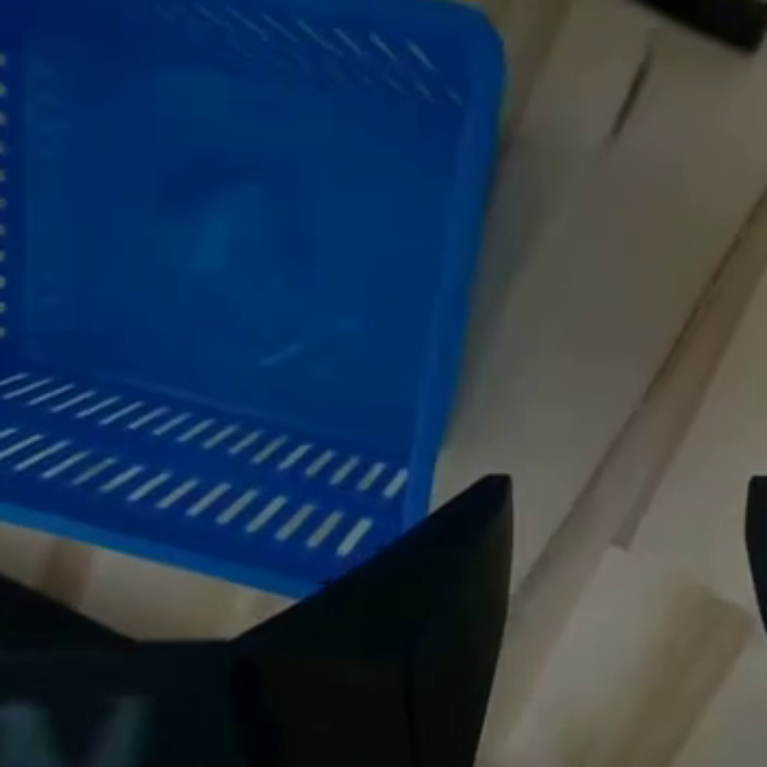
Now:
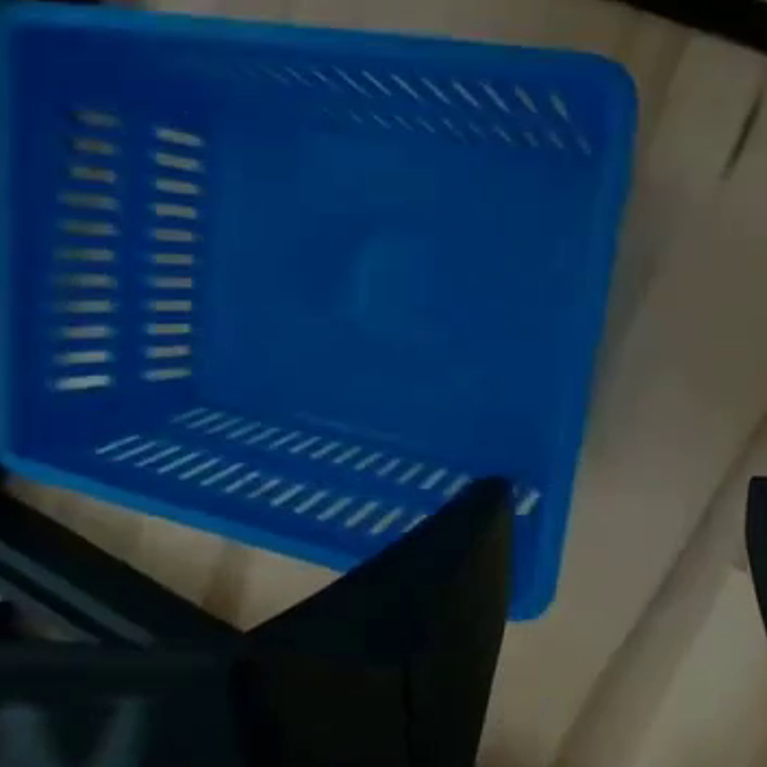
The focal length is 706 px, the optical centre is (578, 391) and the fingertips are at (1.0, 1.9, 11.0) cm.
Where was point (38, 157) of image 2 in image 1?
out of view
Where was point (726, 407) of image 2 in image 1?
[613, 377]
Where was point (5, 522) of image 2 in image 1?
out of view
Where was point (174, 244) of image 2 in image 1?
out of view
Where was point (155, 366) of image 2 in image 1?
out of view
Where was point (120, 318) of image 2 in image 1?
out of view
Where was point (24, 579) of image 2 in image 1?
out of view
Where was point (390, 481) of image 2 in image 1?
[243, 459]
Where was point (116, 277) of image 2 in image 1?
out of view
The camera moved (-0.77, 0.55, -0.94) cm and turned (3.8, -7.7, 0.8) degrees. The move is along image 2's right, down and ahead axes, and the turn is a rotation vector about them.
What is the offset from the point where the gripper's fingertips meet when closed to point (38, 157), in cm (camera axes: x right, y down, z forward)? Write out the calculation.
Match in image 1: out of view, so can't triangulate
Depth ≈ 17.0 cm
Right of the camera ≈ -13.2 cm
Down from the camera ≈ -5.7 cm
Offset = (right, down, depth) - fingertips = (-13.2, -5.7, 17.0) - (1.0, 1.9, 11.0) = (-14.2, -7.6, 6.0) cm
Between the fingers? no
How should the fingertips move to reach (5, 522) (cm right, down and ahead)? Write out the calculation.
Match in image 1: out of view, so can't triangulate
Depth ≈ 24.7 cm
Right of the camera ≈ -20.3 cm
Down from the camera ≈ 4.7 cm
Offset = (right, down, depth) - fingertips = (-20.3, 4.7, 24.7) - (1.0, 1.9, 11.0) = (-21.3, 2.8, 13.7) cm
Between the fingers? no
